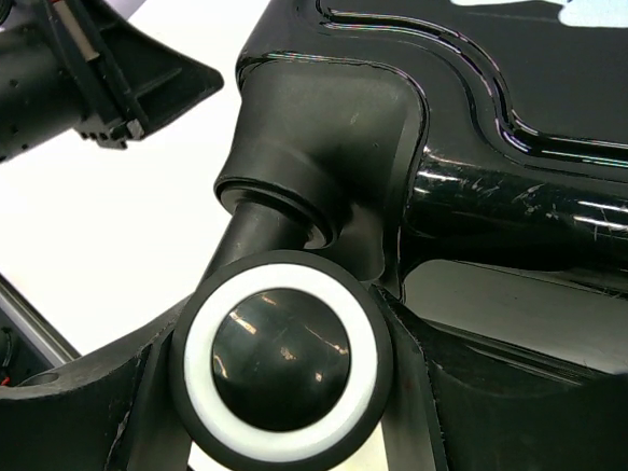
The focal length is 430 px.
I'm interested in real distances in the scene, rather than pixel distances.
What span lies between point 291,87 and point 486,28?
0.211ft

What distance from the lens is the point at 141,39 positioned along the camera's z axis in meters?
0.253

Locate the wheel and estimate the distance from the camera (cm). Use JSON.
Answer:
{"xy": [280, 374], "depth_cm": 9.9}

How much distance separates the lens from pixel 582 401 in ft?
0.127

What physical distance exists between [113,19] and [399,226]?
0.210 meters

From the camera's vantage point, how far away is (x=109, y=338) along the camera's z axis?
38.3 centimetres

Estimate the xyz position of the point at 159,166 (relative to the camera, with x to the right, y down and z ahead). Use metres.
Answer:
(-0.170, -0.076, 0.466)

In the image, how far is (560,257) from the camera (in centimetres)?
11.4

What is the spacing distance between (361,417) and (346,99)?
0.093m

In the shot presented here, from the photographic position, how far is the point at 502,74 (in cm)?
12.9

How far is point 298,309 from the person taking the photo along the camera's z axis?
0.106 m

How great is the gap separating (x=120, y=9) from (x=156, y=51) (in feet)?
1.600

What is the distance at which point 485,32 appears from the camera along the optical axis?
13.4 centimetres

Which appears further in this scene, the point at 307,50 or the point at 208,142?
the point at 208,142

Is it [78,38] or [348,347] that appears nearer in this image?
[348,347]

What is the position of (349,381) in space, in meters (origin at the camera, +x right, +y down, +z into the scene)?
(0.008, 0.034, 0.100)

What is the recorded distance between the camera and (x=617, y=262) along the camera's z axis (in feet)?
0.354

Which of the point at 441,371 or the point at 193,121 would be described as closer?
the point at 441,371
